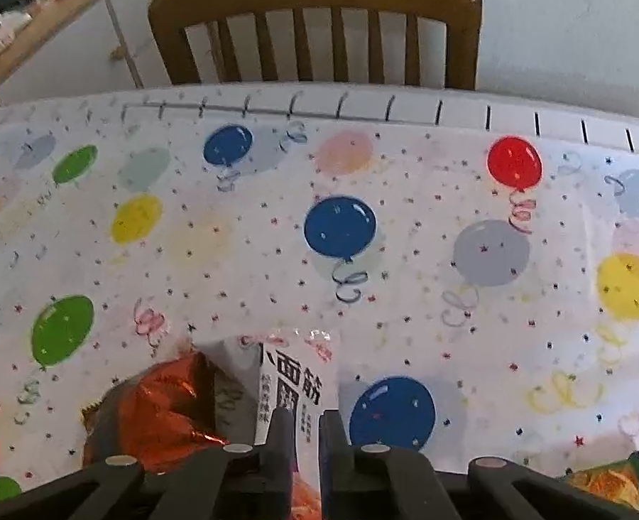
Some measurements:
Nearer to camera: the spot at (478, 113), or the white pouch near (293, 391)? The white pouch near (293, 391).
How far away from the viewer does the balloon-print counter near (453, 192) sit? 0.331 m.
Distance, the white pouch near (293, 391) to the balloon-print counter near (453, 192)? 0.181 m.
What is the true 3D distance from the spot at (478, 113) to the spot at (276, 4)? 0.402 m.
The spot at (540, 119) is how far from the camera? 0.374 m.
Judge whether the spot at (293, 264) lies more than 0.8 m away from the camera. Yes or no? No.
